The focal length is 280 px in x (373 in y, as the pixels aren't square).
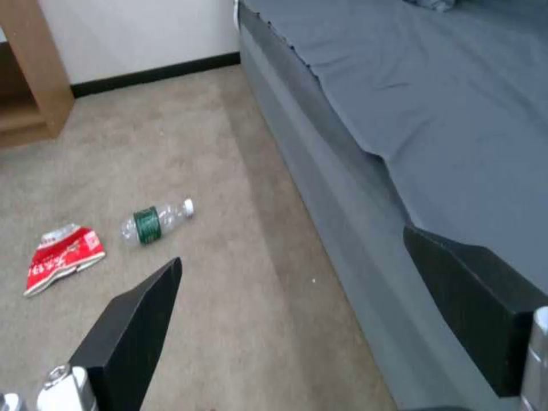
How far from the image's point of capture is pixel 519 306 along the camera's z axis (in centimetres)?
7.4

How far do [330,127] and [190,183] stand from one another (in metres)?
0.548

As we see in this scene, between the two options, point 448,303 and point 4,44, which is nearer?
point 448,303

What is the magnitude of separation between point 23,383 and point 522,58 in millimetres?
1016

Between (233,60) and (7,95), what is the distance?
997 millimetres

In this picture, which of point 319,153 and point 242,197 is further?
point 242,197

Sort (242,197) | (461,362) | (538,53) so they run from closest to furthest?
(461,362) < (538,53) < (242,197)

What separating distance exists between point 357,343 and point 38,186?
1025mm

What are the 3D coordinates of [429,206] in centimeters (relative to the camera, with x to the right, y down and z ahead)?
(16.2, 0.3, 29.0)

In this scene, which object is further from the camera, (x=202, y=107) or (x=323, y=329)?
(x=202, y=107)

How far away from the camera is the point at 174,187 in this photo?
33.81 inches

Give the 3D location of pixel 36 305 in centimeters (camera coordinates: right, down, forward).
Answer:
(-53.0, 17.2, 61.8)

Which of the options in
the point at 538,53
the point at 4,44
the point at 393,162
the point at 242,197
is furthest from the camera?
the point at 4,44

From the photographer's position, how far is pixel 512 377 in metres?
0.078

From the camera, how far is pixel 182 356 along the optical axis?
53.0 cm

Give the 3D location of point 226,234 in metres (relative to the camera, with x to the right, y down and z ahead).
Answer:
(-0.122, 0.061, 0.723)

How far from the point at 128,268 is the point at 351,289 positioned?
51.6 cm

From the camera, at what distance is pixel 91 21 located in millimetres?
1228

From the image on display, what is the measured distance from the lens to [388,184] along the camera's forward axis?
1.060 ft

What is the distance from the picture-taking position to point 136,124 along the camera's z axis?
3.722 ft

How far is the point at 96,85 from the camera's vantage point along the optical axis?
4.406ft

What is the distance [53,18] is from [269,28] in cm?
106.6

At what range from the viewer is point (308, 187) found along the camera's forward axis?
0.637 meters
